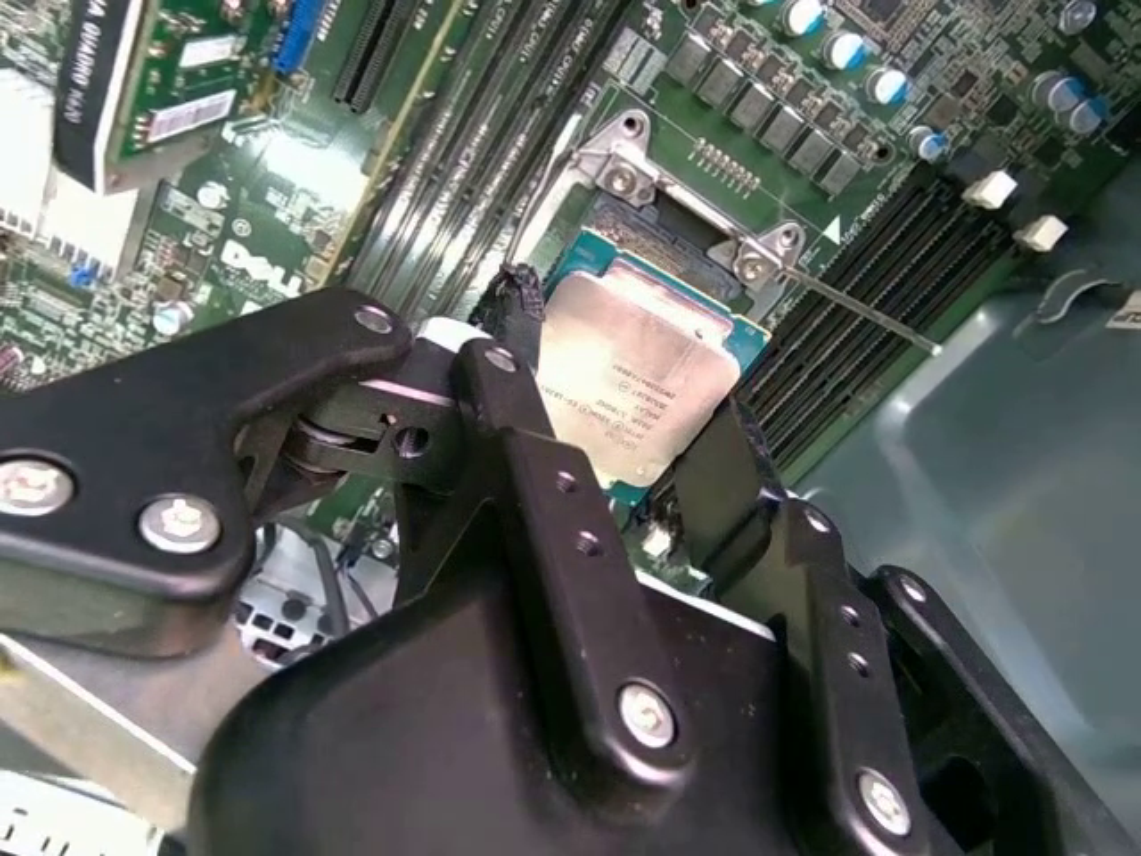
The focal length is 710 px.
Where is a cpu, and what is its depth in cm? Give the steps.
Position in the image: (633, 382)
Edges: (545, 308), (706, 423)
Apparent span = sqrt((706 - 545)**2 + (423 - 308)**2) = 198 px
Physical span ~ 4.4 cm
Depth = focal length * physical span / apparent span = 710 * 4.4 / 198 = 15.8 cm
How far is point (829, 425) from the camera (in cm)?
23.8
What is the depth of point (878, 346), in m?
0.223
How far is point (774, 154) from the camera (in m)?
0.195
